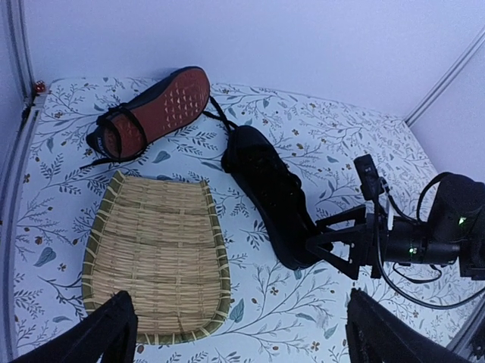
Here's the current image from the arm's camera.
- Suppose someone nudged the shoe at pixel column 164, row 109 closer to the gripper. In the camera's view, would it shift right or left?
- Right
- Stitching this image onto the right end of a panorama, would the shoe sit nearer the stitch line than the far edge?
- Yes
